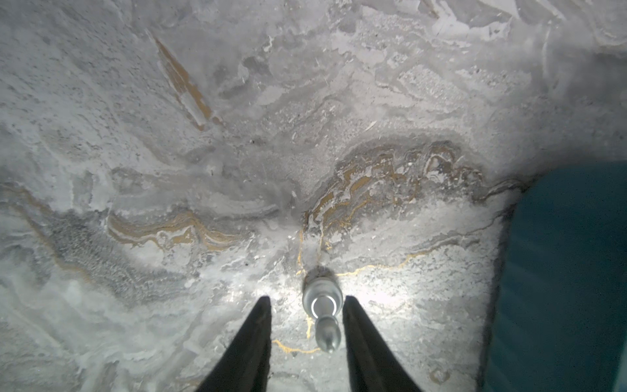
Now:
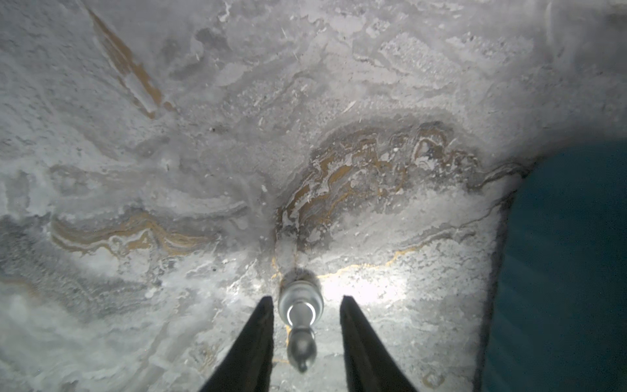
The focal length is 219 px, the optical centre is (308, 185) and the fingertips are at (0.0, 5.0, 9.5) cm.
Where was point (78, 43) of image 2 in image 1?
[145, 66]
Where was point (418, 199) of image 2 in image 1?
[428, 208]
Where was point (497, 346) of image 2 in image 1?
[499, 344]
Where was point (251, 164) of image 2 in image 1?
[283, 172]
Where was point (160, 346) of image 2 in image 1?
[194, 332]
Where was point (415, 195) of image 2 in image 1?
[426, 205]
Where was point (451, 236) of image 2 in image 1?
[458, 243]
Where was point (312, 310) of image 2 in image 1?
[333, 302]
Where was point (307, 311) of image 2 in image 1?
[329, 303]
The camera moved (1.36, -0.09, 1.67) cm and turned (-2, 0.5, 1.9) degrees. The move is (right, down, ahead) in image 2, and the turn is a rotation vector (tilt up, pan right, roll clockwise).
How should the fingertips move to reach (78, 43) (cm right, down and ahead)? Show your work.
Same point in image 1: (145, 66)
Lens distortion: small
Corrected for the turn = (145, 66) rotated by (2, -0.5, -1.9) degrees = (135, 61)
Shift in x = 135 - 78 = 57 px
Pixels from centre = 135 - 308 = -173 px
Depth = (focal length * move right - pixels from centre * move ahead) / shift = (219 * 1.36 - (-173) * 1.67) / 57 = (297.84 - (-288.91)) / 57 = 586.75 / 57 = 10.3 cm
Right of the camera: about -10.9 cm
Down from the camera: about -6.2 cm
From the fingertips = (right, down, depth) - fingertips = (-10.9, -6.2, 10.3) - (0.0, 5.0, 9.5) = (-10.9, -11.2, 0.8) cm
Between the fingers? no
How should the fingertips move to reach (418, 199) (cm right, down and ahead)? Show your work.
Same point in image 1: (428, 208)
Lens distortion: small
Corrected for the turn = (428, 208) rotated by (2, -0.5, -1.9) degrees = (426, 196)
Shift in x = 426 - 418 = 8 px, too small to triangulate
Depth by eye: about 12.2 cm
Right of the camera = (x - centre x) * depth / focal length = (418 - 308) * 12.2 / 219 = 6.1 cm
Down from the camera = (y - centre y) * depth / focal length = (199 - 185) * 12.2 / 219 = 0.8 cm
From the fingertips = (right, down, depth) - fingertips = (6.1, 0.8, 12.2) - (0.0, 5.0, 9.5) = (6.1, -4.2, 2.7) cm
Between the fingers? no
